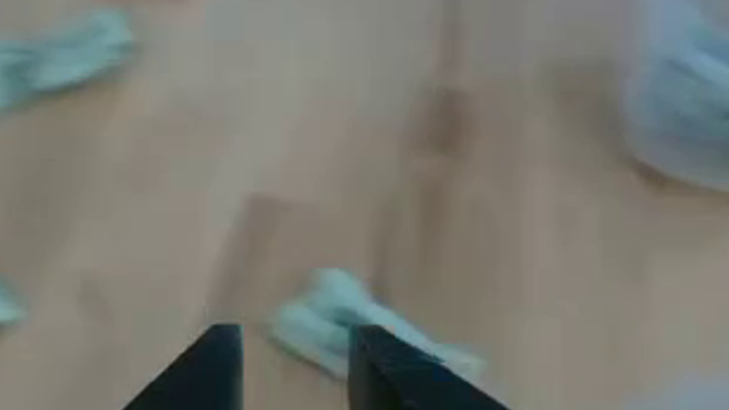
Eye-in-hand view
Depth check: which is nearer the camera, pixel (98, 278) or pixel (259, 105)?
pixel (98, 278)
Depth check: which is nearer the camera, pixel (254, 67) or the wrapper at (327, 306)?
the wrapper at (327, 306)
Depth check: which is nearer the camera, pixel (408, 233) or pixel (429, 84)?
pixel (408, 233)
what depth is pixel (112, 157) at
24.0 cm
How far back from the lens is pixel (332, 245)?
23.3 cm
